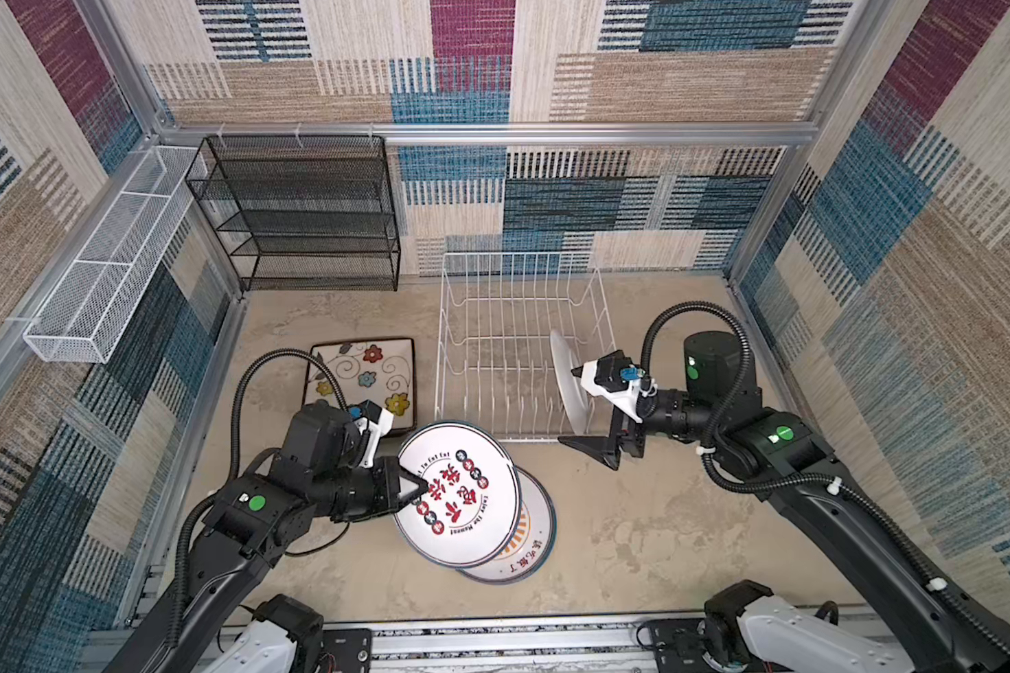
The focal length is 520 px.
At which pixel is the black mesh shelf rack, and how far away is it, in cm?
(292, 213), 111.7 cm
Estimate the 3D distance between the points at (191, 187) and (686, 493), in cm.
99.2
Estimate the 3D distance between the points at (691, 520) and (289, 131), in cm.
96.8
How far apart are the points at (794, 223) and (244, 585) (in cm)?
112.4
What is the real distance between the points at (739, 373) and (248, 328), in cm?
100.4
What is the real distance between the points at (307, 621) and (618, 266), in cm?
97.7
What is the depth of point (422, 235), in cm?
117.4
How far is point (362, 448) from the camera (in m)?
0.60
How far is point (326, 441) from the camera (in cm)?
57.1
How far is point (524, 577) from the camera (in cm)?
79.7
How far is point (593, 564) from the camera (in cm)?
83.2
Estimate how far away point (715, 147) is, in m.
1.02
